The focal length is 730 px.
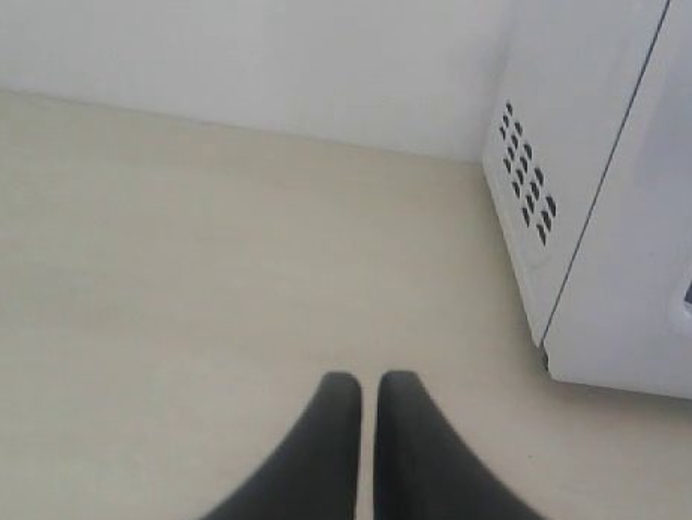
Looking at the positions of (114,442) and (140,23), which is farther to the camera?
(140,23)

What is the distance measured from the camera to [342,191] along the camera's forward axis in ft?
1.87

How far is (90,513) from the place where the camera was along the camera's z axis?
30.1cm

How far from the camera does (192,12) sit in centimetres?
57.9

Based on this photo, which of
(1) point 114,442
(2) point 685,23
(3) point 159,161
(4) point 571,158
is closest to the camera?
(2) point 685,23

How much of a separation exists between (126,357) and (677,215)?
0.28 m

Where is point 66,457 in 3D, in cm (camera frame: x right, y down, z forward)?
(-11.8, 8.4, 32.2)

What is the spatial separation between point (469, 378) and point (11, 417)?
0.22 m

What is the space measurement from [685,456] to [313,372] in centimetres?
19.3

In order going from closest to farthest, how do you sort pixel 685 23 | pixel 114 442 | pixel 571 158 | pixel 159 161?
pixel 685 23 → pixel 114 442 → pixel 571 158 → pixel 159 161

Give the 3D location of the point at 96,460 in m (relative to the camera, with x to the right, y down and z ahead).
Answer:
(-0.106, 0.086, 0.323)

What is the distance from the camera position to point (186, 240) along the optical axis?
481 millimetres

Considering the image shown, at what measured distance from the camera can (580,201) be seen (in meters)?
0.37

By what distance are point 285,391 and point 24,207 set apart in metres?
0.24

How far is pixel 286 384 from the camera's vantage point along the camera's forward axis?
37.5 cm

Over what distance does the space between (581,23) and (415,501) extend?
0.39m

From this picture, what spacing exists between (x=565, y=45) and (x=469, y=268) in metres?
0.15

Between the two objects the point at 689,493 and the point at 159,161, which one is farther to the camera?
the point at 159,161

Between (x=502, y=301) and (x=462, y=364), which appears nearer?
(x=462, y=364)

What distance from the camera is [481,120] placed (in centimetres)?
61.9

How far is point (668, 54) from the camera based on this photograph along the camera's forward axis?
0.986 ft

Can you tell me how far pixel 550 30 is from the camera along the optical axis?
465 millimetres

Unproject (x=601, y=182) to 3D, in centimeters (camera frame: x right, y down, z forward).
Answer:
(12.2, -3.7, 34.7)
